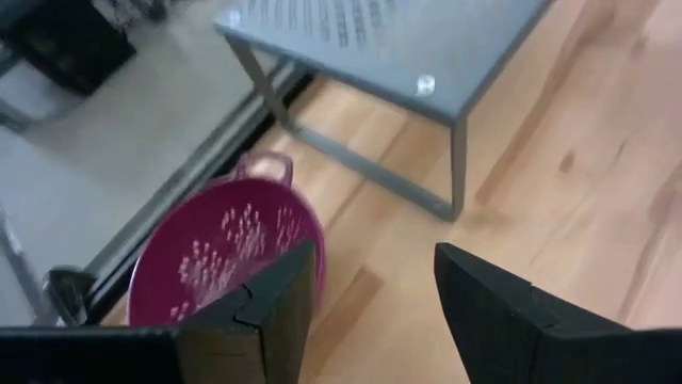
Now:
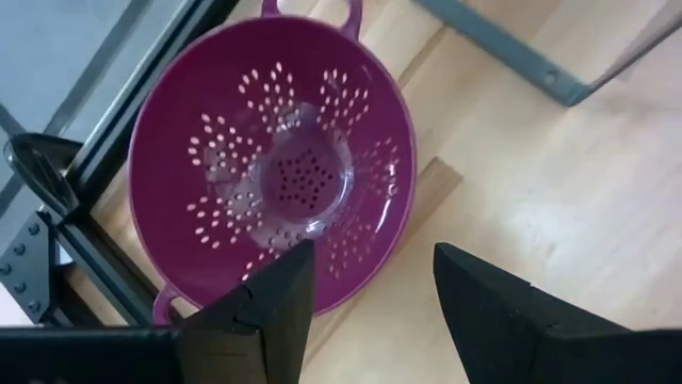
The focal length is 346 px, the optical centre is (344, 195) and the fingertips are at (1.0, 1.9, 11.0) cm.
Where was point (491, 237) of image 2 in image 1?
[411, 325]
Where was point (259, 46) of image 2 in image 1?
[233, 195]
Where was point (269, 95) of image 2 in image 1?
[242, 226]
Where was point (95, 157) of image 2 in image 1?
[105, 286]
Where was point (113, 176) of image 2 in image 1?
[117, 300]
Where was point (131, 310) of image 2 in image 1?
out of view
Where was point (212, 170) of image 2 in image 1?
[196, 282]
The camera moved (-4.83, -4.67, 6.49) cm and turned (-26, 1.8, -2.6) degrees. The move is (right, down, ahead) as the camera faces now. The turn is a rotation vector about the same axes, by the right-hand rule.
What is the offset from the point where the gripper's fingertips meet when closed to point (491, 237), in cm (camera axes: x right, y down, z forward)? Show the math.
In image 1: (411, 325)
Lens distortion: small
Without the rotation = (411, 325) rotated by (26, -1.8, 2.6) degrees = (394, 164)
Shift in x = 394 - 491 = -97 px
Pixels from centre = 394 - 344 = 50 px
Depth = (focal length · move right - pixels from centre · move ahead) / shift = (346 · (-4.83) - 50 · 6.49) / (-97) = (-1671.18 - 324.5) / (-97) = -1995.68 / (-97) = 20.6 cm
Right of the camera = (x - centre x) · depth / focal length = (491 - 344) · 20.6 / 346 = 8.8 cm
Down from the camera = (y - centre y) · depth / focal length = (237 - 195) · 20.6 / 346 = 2.5 cm
Offset = (right, down, depth) - fingertips = (8.8, 2.5, 20.6) - (1.0, 1.9, 11.0) = (7.8, 0.6, 9.6) cm
If I closed now, would that point be between the fingertips? no
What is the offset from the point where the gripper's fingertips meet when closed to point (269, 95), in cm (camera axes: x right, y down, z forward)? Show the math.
In image 1: (242, 226)
Lens distortion: small
Without the rotation = (242, 226) rotated by (26, -1.8, 2.6) degrees = (225, 57)
Shift in x = 225 - 269 = -44 px
Pixels from centre = 225 - 344 = -119 px
Depth = (focal length · move right - pixels from centre · move ahead) / shift = (346 · (-4.83) - (-119) · 6.49) / (-44) = (-1671.18 - (-772.31)) / (-44) = -898.87 / (-44) = 20.4 cm
Right of the camera = (x - centre x) · depth / focal length = (269 - 344) · 20.4 / 346 = -4.4 cm
Down from the camera = (y - centre y) · depth / focal length = (95 - 195) · 20.4 / 346 = -5.9 cm
Offset = (right, down, depth) - fingertips = (-4.4, -5.9, 20.4) - (1.0, 1.9, 11.0) = (-5.4, -7.8, 9.4) cm
If I closed now, would that point be between the fingertips? no
